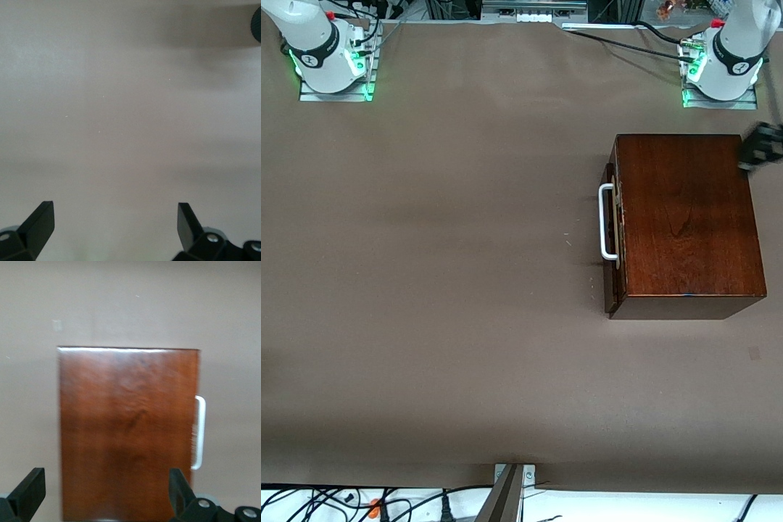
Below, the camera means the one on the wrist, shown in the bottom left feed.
Need depth of the surface at (49, 514) from the camera.
1) 41.6 inches
2) 70.8 inches
3) 14.4 inches
4) 24.5 inches
4
Along the viewing direction, how far away is the surface at (138, 508)?
1) 5.9 inches
2) 9.8 inches
3) 26.9 inches
4) 16.2 inches
4
Is the surface at (83, 514) or is the surface at (242, 460) the farther one from the camera?
1) the surface at (242, 460)
2) the surface at (83, 514)
1
how far is the surface at (242, 460) from the surface at (116, 440) in real life
1) 26.0 inches
2) 17.7 inches
2
